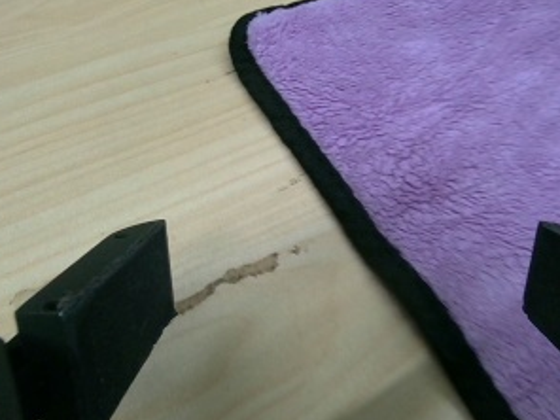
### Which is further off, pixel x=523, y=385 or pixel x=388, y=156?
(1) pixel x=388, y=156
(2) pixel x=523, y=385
(1)

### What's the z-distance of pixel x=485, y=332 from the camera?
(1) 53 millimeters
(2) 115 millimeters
(2)

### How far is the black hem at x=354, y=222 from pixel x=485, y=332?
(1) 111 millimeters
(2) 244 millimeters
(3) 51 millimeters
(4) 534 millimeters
(3)

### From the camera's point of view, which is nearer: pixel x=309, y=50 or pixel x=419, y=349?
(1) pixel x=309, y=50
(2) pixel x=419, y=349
(2)

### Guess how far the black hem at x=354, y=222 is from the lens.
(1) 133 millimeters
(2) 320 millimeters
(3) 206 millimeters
(1)

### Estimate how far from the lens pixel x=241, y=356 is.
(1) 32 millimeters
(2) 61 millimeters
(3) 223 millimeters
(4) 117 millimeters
(4)

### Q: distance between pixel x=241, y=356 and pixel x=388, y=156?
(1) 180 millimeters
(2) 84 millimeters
(2)

